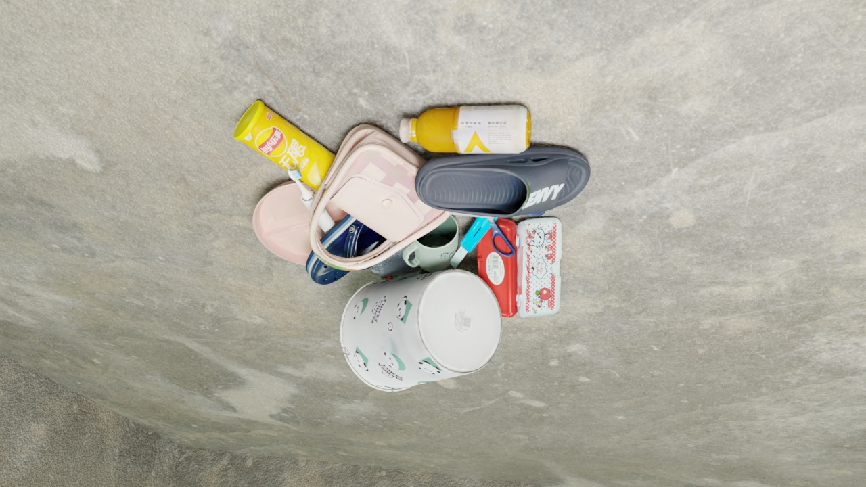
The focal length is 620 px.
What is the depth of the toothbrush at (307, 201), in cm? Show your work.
Opposite edges: (288, 169), (330, 229)
Real span across the view ≈ 12.4 cm
Span in the image = √((330 - 288)² + (229 - 169)²) = 73 px
Depth = focal length × real span / span in the image = 620 × 12.4 / 73 = 105.3 cm
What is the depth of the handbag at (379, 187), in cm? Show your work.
Opposite edges: (309, 232), (425, 160)
Real span across the view ≈ 22.1 cm
Span in the image = √((425 - 309)² + (232 - 160)²) = 137 px
Depth = focal length × real span / span in the image = 620 × 22.1 / 137 = 100.0 cm
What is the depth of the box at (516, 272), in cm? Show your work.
Opposite edges: (526, 218), (526, 317)
Real span across the view ≈ 18.1 cm
Span in the image = 317 - 218 = 99 px
Depth = focal length × real span / span in the image = 620 × 18.1 / 99 = 113.4 cm
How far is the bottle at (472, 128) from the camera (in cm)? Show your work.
Opposite edges: (399, 128), (530, 128)
Real span across the view ≈ 19.2 cm
Span in the image = 530 - 399 = 131 px
Depth = focal length × real span / span in the image = 620 × 19.2 / 131 = 90.9 cm
